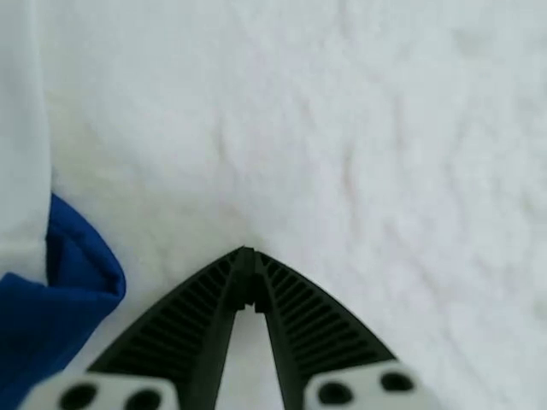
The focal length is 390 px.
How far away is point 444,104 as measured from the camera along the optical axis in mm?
117

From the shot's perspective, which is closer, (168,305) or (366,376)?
(366,376)

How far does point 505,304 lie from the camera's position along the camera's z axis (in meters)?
0.124

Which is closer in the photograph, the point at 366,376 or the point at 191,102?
the point at 366,376

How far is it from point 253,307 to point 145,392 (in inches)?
2.21

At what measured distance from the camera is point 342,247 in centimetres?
12.3

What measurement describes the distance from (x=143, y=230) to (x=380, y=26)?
9.6 centimetres

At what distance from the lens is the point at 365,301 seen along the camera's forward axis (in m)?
0.125

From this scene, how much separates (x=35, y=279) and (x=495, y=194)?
0.141 metres

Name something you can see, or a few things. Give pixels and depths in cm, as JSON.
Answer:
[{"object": "blue shirt", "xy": [51, 299], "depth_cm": 10.9}]

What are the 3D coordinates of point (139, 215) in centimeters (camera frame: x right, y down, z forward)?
(-4.3, 0.3, 12.3)

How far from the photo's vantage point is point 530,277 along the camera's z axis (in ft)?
0.402

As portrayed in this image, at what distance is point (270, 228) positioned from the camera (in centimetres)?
12.3

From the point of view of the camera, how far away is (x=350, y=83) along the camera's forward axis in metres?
0.116

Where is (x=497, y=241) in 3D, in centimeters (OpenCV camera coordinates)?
(7.0, 1.1, 12.1)

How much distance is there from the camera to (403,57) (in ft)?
0.377

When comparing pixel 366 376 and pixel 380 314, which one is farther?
pixel 380 314

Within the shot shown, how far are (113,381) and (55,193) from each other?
0.236 feet
